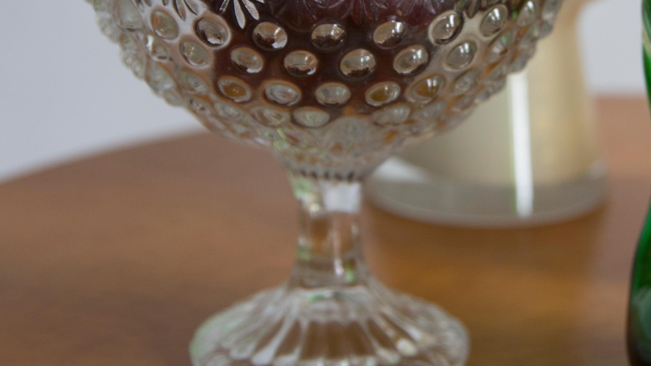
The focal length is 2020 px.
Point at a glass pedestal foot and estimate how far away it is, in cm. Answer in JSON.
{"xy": [330, 349], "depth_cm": 58.4}
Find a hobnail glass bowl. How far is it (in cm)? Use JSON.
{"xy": [330, 127], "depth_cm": 54.6}
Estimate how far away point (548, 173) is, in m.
0.74
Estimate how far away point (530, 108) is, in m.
0.74
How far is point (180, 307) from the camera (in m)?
0.63
